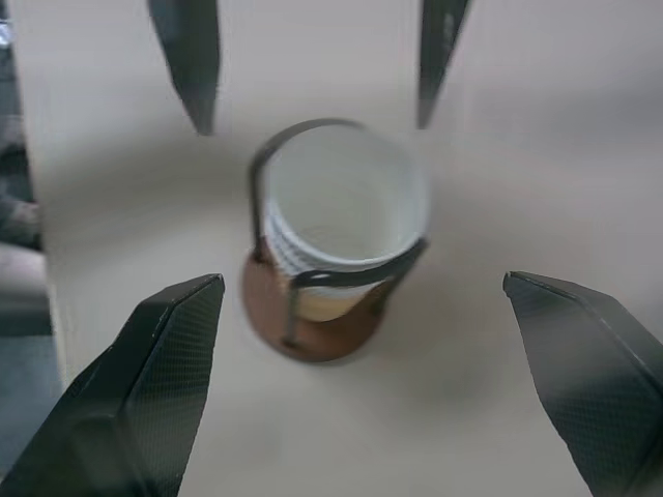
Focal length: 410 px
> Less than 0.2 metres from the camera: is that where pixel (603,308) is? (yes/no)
yes
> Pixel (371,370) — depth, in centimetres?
roughly 27.2 centimetres
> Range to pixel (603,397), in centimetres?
roughly 6.8 centimetres
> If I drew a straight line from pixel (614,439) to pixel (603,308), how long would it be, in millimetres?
roughly 22 millimetres
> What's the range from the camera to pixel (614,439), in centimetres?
roughly 6.5 centimetres
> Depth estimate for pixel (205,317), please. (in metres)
roughly 0.091 metres
